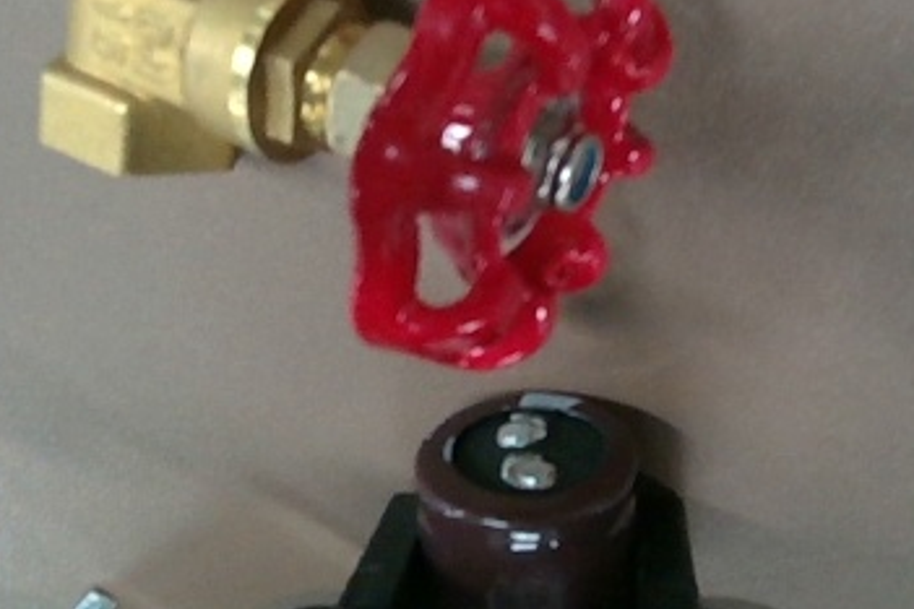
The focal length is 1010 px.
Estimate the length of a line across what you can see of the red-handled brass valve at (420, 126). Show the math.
Actual size ≈ 7.3 cm
Edges: (44, 93), (650, 147)
Apparent size = √((650 − 44)² + (147 − 93)²) = 608 px
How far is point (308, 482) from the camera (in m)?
0.165
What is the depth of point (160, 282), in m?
0.155
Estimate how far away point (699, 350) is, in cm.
14.6
